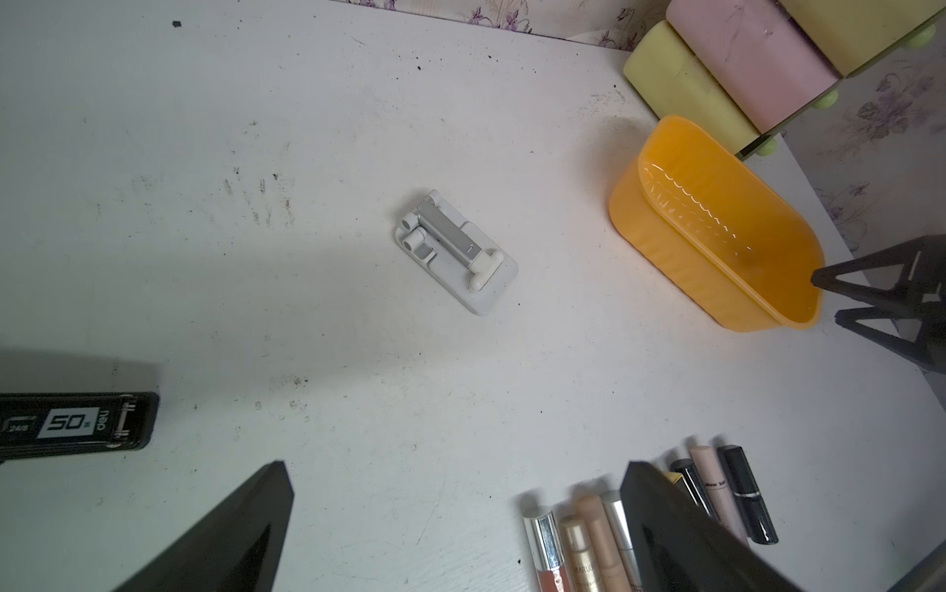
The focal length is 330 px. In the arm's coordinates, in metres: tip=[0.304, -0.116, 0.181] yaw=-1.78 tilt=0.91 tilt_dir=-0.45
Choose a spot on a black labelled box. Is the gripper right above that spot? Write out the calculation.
Black labelled box: at (77, 425)
Where the gripper would land: (398, 457)
Error right in the picture ~ -0.173 m
Error up in the picture ~ 0.016 m
Picture right, in the arm's axes = (cos(yaw), sin(yaw)) = (cos(-1.78), sin(-1.78)) = (-0.208, -0.978)
Picture up, in the arm's axes = (-sin(yaw), cos(yaw)) = (0.978, -0.208)
Move = error right * picture right + error up * picture up = -0.173 * (-0.208, -0.978) + 0.016 * (0.978, -0.208) = (0.052, 0.166) m
Target = tip + move = (0.304, -0.116) + (0.052, 0.166) = (0.356, 0.050) m
Length of the move = sqrt(0.052**2 + 0.166**2) = 0.174 m
Lined up (within 0.02 m)? 0.174 >= 0.02, so no
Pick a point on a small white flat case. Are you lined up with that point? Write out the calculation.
Small white flat case: at (456, 250)
Where the gripper would land: (398, 457)
Error right in the picture ~ 0.035 m
Error up in the picture ~ 0.154 m
Picture right, in the arm's axes = (cos(yaw), sin(yaw)) = (cos(-1.78), sin(-1.78)) = (-0.208, -0.978)
Picture up, in the arm's axes = (-sin(yaw), cos(yaw)) = (0.978, -0.208)
Move = error right * picture right + error up * picture up = 0.035 * (-0.208, -0.978) + 0.154 * (0.978, -0.208) = (0.143, -0.066) m
Target = tip + move = (0.304, -0.116) + (0.143, -0.066) = (0.447, -0.182) m
Length of the move = sqrt(0.143**2 + (-0.066)**2) = 0.157 m
Lined up (within 0.02 m)? 0.157 >= 0.02, so no
